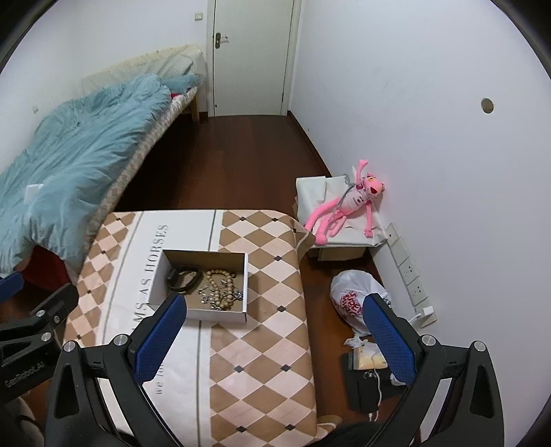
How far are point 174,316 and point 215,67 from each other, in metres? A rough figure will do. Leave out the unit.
2.45

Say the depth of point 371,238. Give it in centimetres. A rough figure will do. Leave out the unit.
87

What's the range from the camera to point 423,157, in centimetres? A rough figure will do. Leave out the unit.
56

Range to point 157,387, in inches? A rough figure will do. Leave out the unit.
11

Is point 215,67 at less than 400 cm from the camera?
Yep.

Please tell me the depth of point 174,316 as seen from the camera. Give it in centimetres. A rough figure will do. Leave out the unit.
9

